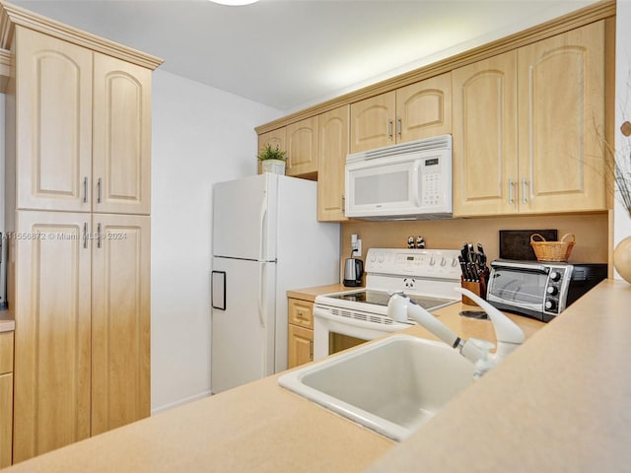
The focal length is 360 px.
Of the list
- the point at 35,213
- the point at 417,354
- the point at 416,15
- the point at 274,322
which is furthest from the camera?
the point at 274,322

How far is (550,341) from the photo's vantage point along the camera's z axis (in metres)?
0.46

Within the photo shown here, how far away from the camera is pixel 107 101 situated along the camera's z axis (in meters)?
1.96

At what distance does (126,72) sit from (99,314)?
53.6 inches

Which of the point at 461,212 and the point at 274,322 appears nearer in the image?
the point at 461,212

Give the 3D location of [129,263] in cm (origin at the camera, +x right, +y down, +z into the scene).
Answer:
(-106, 15, 203)

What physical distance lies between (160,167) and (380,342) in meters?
2.24

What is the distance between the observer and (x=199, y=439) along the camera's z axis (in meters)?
0.62

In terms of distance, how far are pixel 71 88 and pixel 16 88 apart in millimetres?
225

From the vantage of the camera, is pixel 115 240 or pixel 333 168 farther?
pixel 333 168

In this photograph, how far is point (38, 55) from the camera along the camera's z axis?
175 centimetres

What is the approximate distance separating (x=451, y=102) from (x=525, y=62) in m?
0.41

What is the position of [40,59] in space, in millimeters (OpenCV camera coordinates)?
(-1350, -870, 1753)

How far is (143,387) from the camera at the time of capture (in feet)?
6.75

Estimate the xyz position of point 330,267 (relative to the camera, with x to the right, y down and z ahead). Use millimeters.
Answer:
(128, 261, 2992)

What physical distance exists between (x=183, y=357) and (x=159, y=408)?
390 mm

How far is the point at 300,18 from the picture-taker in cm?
208

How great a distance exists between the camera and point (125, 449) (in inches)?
23.9

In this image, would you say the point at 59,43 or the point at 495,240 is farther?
the point at 495,240

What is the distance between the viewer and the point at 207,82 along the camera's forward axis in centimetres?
293

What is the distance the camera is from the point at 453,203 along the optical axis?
7.04ft

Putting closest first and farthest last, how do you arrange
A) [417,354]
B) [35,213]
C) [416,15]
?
[417,354] < [35,213] < [416,15]

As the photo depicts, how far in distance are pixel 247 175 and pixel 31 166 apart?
1764 millimetres
